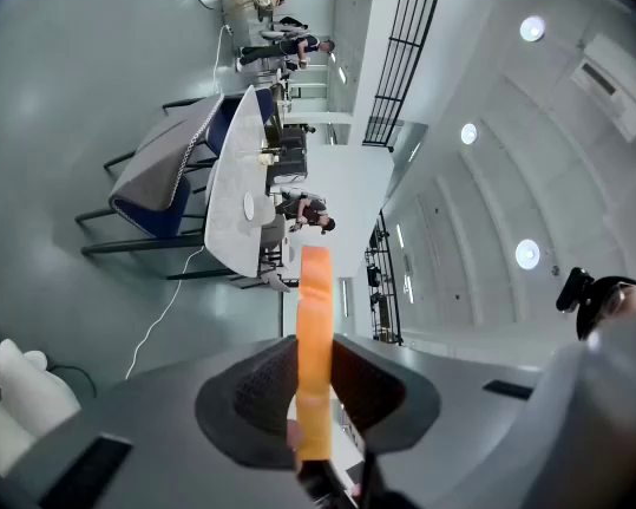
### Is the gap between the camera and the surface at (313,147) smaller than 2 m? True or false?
False.

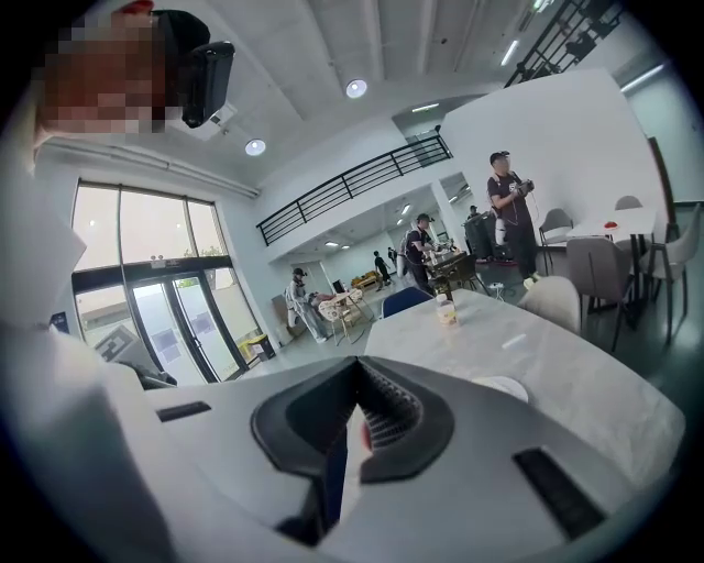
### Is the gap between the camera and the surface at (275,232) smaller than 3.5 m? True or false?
False.

